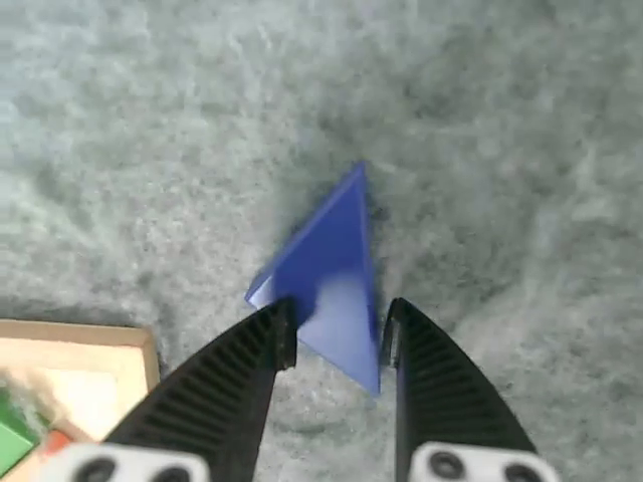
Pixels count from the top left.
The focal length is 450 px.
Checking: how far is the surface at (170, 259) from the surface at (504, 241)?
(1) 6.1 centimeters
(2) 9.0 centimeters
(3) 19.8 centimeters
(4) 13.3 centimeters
2
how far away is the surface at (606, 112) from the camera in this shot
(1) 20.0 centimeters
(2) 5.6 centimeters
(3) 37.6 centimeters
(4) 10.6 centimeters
4
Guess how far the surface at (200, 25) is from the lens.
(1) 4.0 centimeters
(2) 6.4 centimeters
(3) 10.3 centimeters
3
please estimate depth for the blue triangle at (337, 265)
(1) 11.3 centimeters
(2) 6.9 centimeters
1
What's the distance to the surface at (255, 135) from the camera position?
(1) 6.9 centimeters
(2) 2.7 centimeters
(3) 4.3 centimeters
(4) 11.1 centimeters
4
